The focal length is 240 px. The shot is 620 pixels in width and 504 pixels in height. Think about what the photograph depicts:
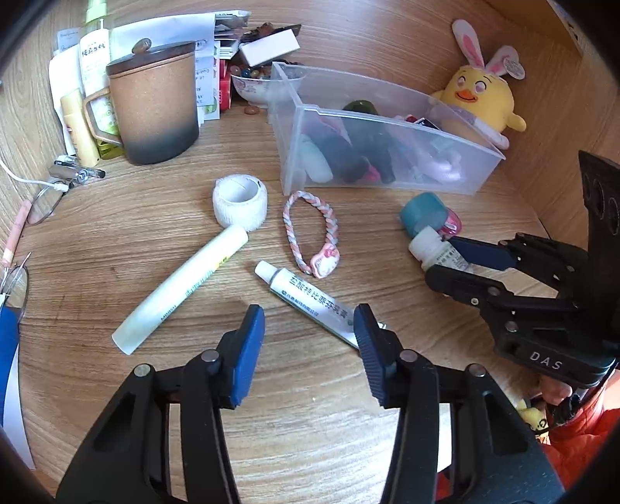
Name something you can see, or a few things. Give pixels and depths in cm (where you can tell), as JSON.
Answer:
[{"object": "cable", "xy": [28, 181]}, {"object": "braided bracelet", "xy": [310, 232]}, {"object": "small bowl", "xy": [260, 83], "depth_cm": 23.5}, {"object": "small white ointment tube", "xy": [307, 296], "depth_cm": 12.8}, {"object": "white tape roll", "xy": [240, 201]}, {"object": "long white tube", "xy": [182, 286], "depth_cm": 11.7}]

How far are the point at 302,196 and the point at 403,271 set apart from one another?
0.10 meters

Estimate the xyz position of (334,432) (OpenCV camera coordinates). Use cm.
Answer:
(1.3, 9.4, 9.7)

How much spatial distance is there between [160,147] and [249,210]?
129 mm

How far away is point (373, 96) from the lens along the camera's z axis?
0.881ft

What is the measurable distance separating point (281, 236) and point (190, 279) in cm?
7.0

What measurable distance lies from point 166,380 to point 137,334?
5.5 cm

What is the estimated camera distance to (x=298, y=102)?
130mm

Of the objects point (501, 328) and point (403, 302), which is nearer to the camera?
point (501, 328)

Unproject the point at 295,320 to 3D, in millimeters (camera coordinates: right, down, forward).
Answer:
(-8, 39, 132)

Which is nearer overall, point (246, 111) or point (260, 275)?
point (260, 275)

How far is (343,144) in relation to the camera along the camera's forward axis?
0.530 feet

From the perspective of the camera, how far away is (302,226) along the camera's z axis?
0.17m

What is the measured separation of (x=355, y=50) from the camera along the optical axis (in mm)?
292

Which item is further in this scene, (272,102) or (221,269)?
(272,102)

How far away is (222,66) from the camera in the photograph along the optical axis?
20.0cm

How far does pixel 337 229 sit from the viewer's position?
177 millimetres

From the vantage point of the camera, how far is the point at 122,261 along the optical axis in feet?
0.42
